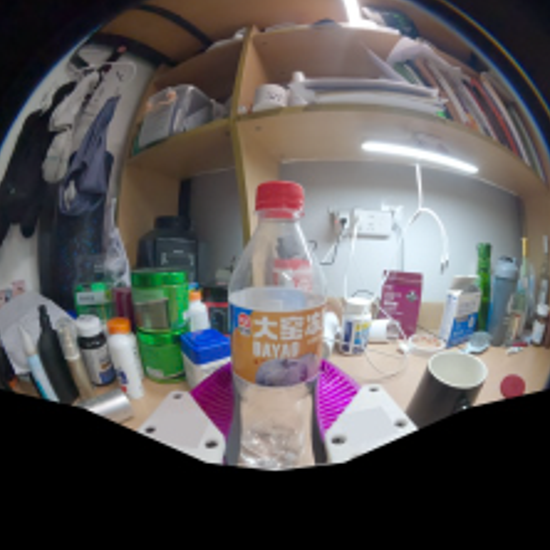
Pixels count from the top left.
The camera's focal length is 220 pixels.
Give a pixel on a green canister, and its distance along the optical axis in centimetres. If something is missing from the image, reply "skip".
[162, 323], 28 cm
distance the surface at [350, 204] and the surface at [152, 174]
I'd say 66 cm.
